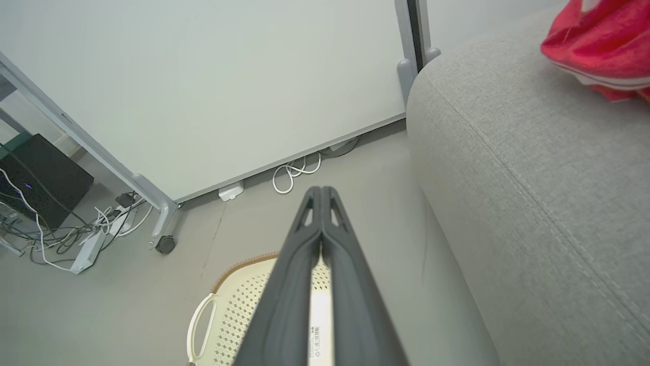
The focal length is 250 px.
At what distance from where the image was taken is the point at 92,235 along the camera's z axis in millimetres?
1178

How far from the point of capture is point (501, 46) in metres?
0.32

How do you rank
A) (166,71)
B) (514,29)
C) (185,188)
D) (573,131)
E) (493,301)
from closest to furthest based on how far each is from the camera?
(573,131)
(493,301)
(514,29)
(166,71)
(185,188)

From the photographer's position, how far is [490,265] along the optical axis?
0.789 feet

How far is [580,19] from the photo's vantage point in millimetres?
185

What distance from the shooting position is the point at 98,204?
5.047ft

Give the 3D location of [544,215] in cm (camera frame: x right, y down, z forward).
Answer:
(16.8, 2.7, 18.2)

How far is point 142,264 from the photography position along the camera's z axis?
0.89m

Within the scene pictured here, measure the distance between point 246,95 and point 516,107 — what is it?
64.5 centimetres

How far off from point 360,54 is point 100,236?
140.1cm

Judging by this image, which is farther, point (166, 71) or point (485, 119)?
point (166, 71)

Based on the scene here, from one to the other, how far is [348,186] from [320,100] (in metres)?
0.27

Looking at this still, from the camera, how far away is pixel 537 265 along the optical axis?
0.18 meters

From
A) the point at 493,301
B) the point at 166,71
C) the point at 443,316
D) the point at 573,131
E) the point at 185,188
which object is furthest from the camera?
the point at 185,188

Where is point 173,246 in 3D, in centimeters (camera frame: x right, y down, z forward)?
(-54.3, 23.9, 88.2)

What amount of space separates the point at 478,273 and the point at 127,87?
890 millimetres

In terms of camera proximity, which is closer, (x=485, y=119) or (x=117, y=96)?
(x=485, y=119)

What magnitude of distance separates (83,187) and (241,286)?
2.11 metres

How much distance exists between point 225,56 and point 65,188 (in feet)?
6.36

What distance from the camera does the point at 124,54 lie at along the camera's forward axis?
1.985ft

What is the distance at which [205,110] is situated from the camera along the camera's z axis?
28.55 inches

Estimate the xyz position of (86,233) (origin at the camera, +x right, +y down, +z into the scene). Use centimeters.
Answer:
(-124.8, 27.8, 124.7)

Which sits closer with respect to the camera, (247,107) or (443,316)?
(443,316)
